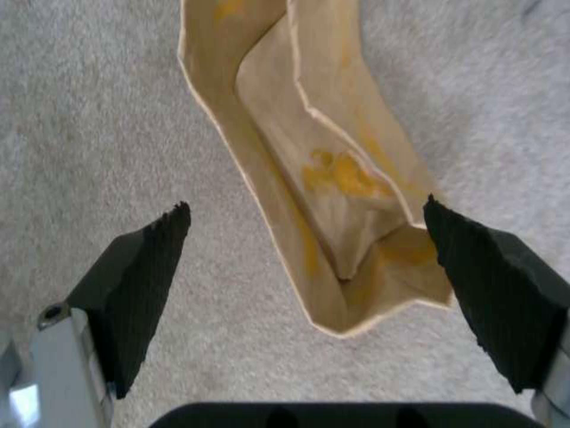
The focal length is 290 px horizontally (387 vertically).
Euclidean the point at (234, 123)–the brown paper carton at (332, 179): 0.073 meters.
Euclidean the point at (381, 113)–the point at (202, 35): 0.119 meters.
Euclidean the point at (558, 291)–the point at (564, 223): 0.180 meters.
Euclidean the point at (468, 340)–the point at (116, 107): 0.286 meters.
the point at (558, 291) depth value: 0.072 meters.
